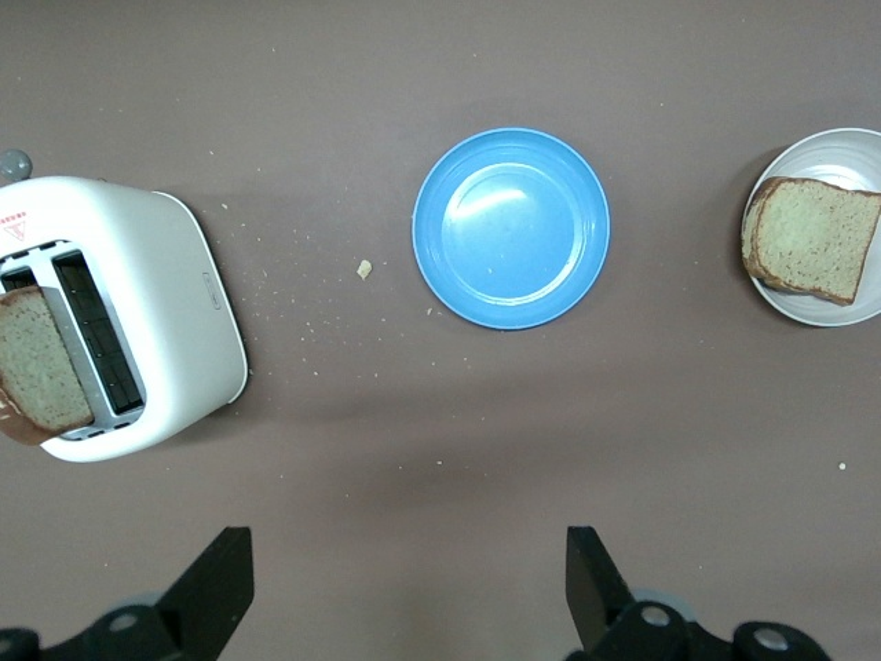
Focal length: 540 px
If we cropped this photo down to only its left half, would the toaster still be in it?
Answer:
yes
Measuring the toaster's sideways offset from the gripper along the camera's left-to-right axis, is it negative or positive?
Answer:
negative
